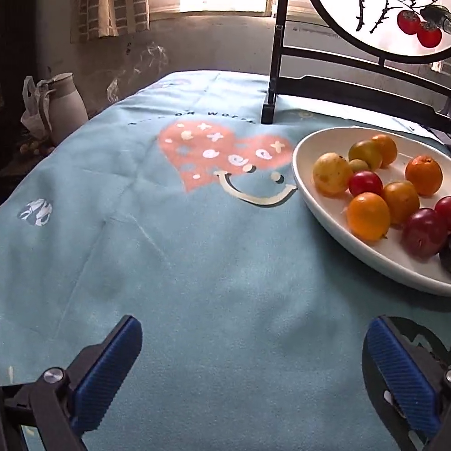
Which would be the incorrect pick if the instruction was 'take the one on the right in this view', the white jug or the yellow-green fruit @ (331, 170)?
the white jug

After swapping the positions of the yellow-green fruit @ (331, 170) and the white jug in an editor, which side of the white jug is the yellow-green fruit @ (331, 170) on, right or left?
left

